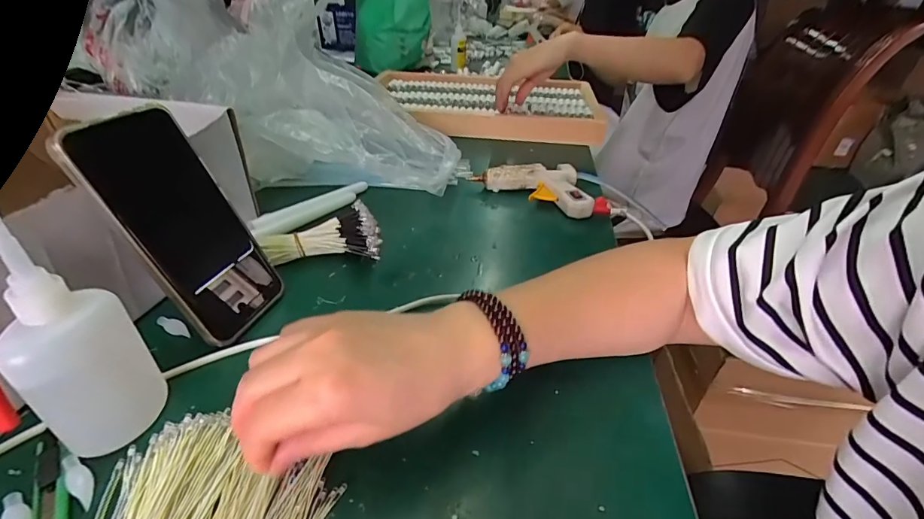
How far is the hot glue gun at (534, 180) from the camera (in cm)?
53.9
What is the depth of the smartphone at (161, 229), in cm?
30.1
